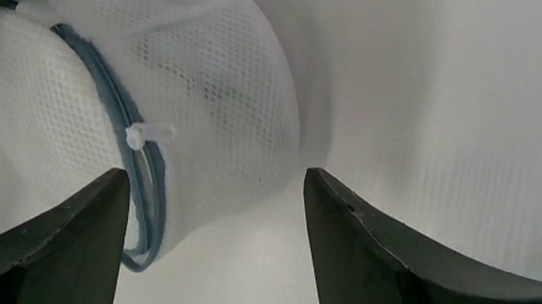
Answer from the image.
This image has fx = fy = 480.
How far in the gripper's pointing direction does the laundry bag at x=166, y=86 lie beyond the fingertips?
a) 5.2 cm
b) 10.7 cm
c) 7.4 cm
c
How much left-right adjustment before the fingers are lined up with the laundry bag at x=166, y=86?
a) right by 2.5 cm
b) left by 2.5 cm
b
